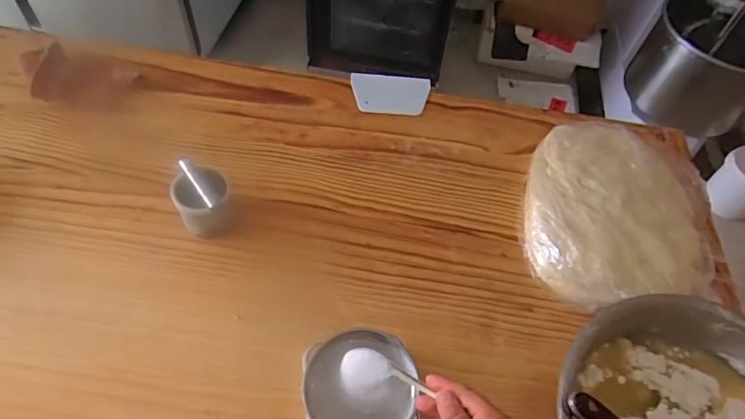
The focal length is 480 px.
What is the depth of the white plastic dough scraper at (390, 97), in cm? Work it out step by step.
Endpoints: (350, 82), (431, 89)
Actual size ≈ 14.9 cm
Size in the image = √((431 - 350)² + (89 - 82)²) = 81 px
Distance = focal length × actual size / size in the image = 480 × 14.9 / 81 = 88.3 cm
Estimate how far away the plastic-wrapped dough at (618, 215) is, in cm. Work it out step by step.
Endpoints: (523, 213), (709, 213)
Actual size ≈ 29.0 cm
Size in the image = 709 - 523 = 186 px
Distance = focal length × actual size / size in the image = 480 × 29.0 / 186 = 74.8 cm
